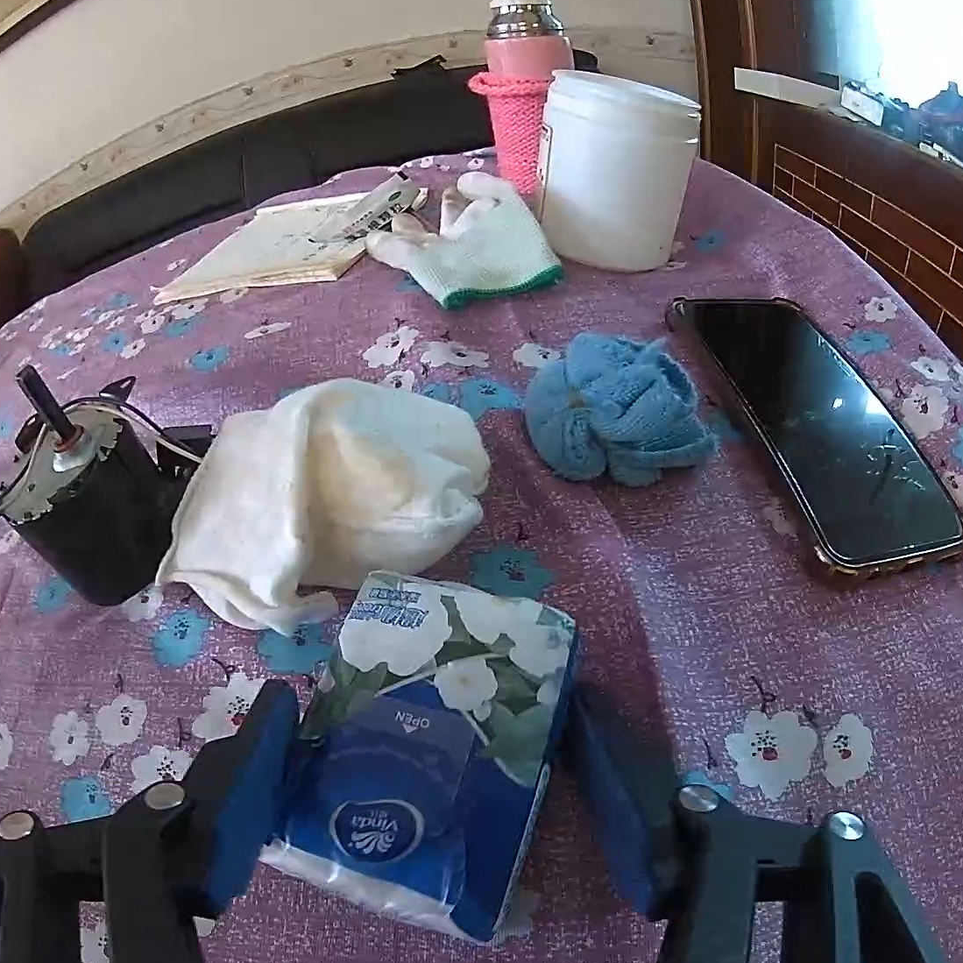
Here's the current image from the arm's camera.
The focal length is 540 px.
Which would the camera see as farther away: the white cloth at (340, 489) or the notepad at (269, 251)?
the notepad
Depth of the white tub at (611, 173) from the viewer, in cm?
21.0 centimetres
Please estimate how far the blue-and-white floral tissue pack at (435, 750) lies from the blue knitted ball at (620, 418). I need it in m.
0.103 metres
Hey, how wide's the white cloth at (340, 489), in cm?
5.5 centimetres
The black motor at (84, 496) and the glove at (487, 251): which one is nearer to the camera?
the black motor
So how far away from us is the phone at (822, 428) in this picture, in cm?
15.6 centimetres
